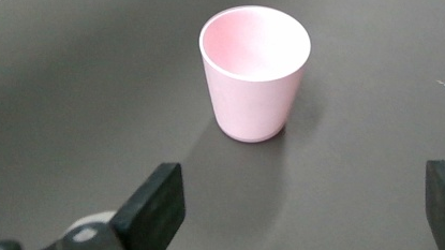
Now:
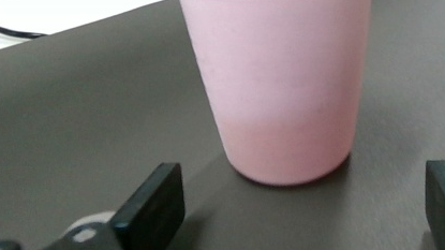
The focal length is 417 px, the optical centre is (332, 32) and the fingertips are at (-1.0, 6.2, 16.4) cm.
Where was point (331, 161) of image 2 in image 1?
[278, 127]
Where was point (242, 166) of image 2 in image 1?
[228, 128]
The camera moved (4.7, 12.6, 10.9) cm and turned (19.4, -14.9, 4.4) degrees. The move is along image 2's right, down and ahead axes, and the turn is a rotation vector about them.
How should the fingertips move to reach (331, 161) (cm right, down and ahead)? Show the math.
In image 1: (278, 127)
Lens distortion: small
Without the rotation = (278, 127) rotated by (-19.4, 14.9, -4.4) degrees = (403, 296)
Disparity in y = 296 - 161 = 135 px
Pixels from centre = 296 - 32 = 264 px
Depth = (focal length · move down - pixels from centre · move ahead) / disparity = (417 · 12.6 - 264 · 10.9) / 135 = (5254.2 - 2877.6) / 135 = 2376.6 / 135 = 17.6 cm
Right of the camera = (x - centre x) · depth / focal length = (331 - 332) · 17.6 / 417 = 0.0 cm
Down from the camera = (y - centre y) · depth / focal length = (161 - 32) · 17.6 / 417 = 5.4 cm
Offset = (right, down, depth) - fingertips = (0.0, 5.4, 17.6) - (-1.0, 6.2, 16.4) = (1.0, -0.8, 1.2) cm
Is that point where the fingertips would close? maybe
